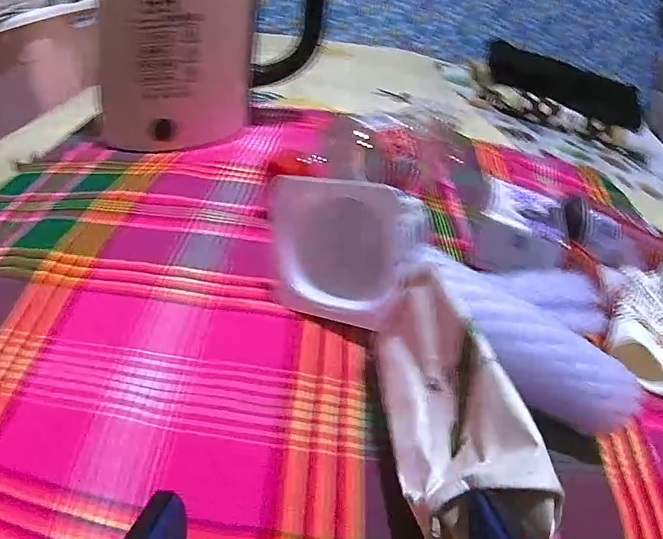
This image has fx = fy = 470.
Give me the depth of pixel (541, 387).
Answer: Approximately 6.4 inches
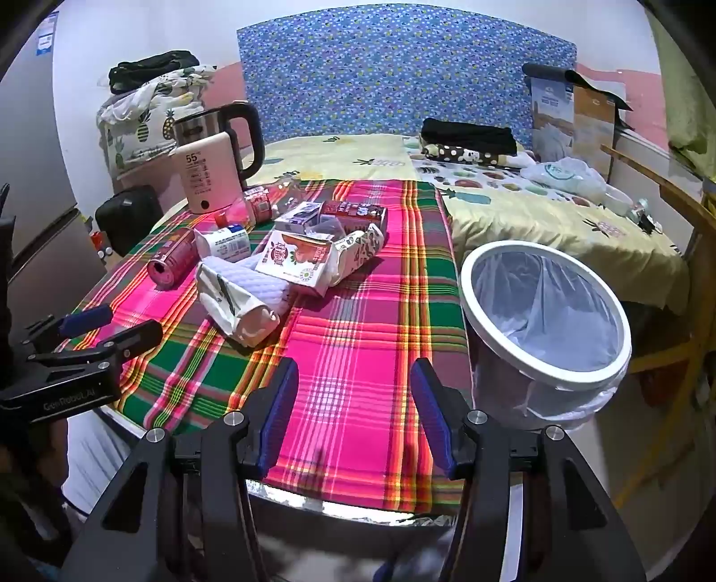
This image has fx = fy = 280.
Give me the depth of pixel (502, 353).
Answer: Approximately 8.6 inches
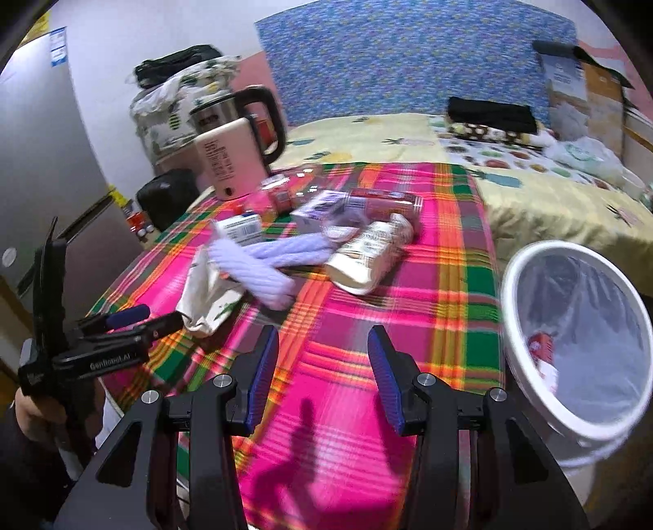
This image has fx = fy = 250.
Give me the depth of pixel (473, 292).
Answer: Approximately 8.0 inches
